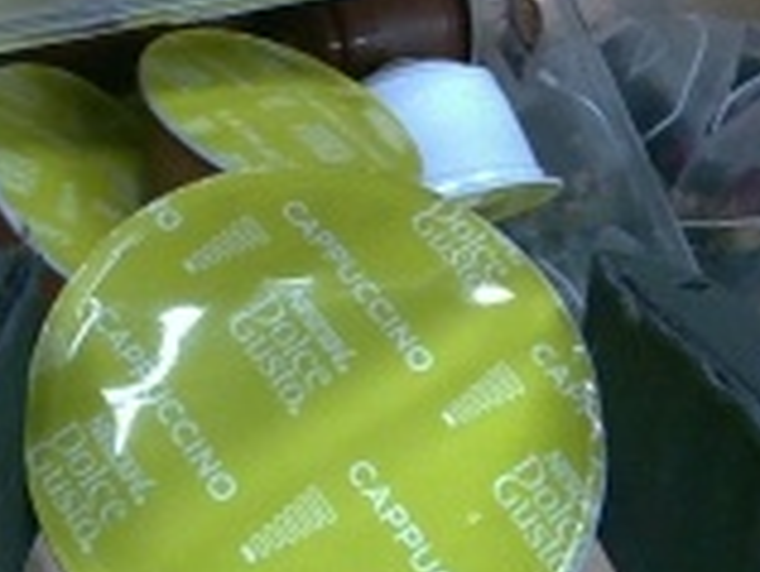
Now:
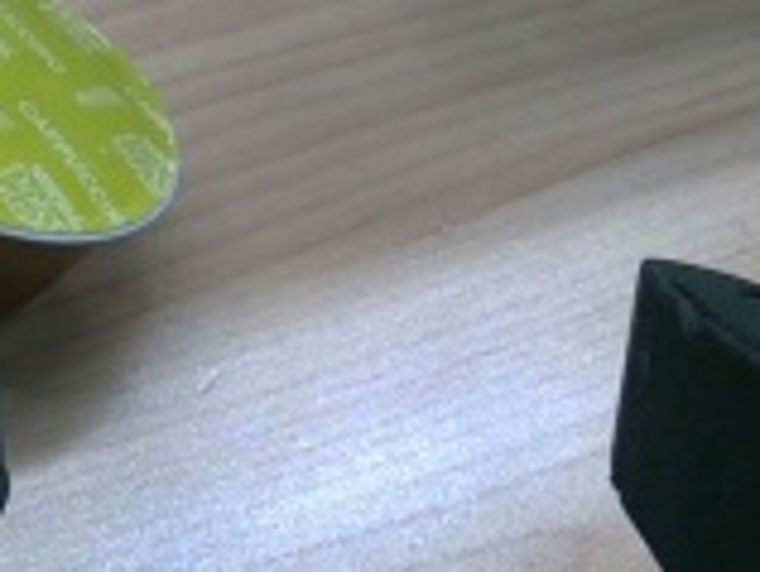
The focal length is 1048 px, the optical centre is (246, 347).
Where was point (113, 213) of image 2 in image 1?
moved
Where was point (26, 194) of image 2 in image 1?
moved
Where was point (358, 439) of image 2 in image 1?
out of view
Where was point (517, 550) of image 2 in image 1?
out of view
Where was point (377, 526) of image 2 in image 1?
out of view
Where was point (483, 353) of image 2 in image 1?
out of view
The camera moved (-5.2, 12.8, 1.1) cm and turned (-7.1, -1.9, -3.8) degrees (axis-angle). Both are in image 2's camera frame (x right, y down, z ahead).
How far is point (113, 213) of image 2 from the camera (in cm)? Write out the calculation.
Match in image 1: it moved, so can't triangulate
Estimated depth ≈ 12.4 cm
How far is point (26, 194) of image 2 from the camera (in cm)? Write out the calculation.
Match in image 1: it moved, so can't triangulate
Estimated depth ≈ 11.8 cm
